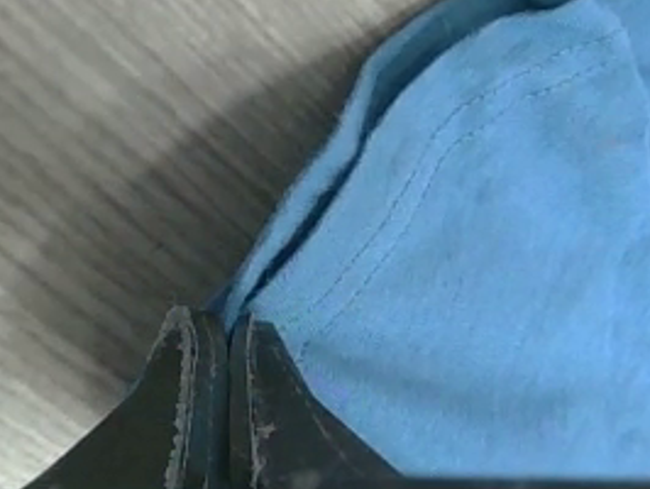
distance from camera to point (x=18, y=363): 16.8cm.
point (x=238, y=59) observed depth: 17.6cm.
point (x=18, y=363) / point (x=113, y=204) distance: 3.3cm.
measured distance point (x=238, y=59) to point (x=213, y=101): 0.9cm.
